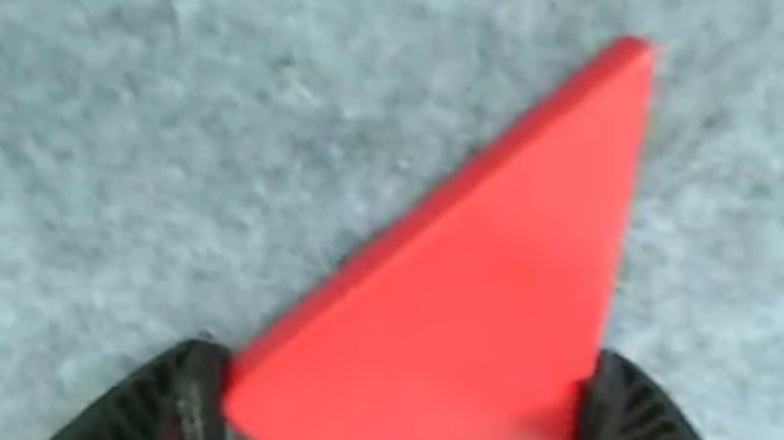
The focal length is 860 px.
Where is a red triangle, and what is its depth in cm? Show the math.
Position in the image: (415, 385)
Edges: (312, 293), (595, 350)
Size in pixels = sqrt((595 - 312)^2 + (350 - 293)^2) = 289 px
Physical size: about 3.8 cm
Depth = focal length * physical size / size in pixels = 860 * 3.8 / 289 = 11.3 cm
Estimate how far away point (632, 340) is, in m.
0.117
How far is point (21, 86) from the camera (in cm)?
10.5
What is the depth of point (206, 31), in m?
0.102
